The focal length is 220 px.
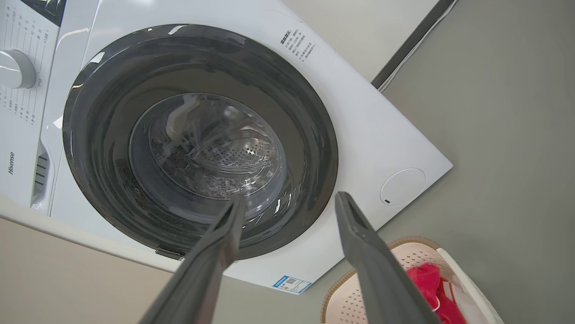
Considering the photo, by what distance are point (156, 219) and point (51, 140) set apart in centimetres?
26.3

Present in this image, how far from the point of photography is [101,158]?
420 mm

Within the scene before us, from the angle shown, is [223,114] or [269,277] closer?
[223,114]

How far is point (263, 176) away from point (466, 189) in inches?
19.35

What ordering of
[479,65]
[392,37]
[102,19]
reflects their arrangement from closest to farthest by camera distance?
[102,19] < [479,65] < [392,37]

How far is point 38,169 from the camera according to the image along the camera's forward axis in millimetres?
461

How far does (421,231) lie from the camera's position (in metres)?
0.562

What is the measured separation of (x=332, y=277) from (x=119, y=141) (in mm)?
693

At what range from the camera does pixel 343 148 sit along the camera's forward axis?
0.477 metres

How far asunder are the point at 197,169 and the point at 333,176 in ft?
1.053

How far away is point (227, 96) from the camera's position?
0.385 meters

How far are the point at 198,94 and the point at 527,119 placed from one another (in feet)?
2.318

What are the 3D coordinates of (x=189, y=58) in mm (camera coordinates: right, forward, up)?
(-152, 344, 190)

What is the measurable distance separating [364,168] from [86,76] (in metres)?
0.556

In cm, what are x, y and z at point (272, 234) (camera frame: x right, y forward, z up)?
(-3.4, 56.8, -14.0)

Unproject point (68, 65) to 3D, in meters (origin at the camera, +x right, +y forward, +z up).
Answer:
(-0.384, 0.373, 0.202)

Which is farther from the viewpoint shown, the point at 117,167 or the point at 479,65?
the point at 479,65

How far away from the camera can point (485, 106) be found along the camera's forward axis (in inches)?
22.29

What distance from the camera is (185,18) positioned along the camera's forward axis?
32.4 centimetres

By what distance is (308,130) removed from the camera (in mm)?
418

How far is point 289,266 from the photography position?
2.311ft

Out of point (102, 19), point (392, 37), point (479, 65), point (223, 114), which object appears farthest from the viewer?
point (392, 37)

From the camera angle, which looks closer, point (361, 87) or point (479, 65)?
point (361, 87)
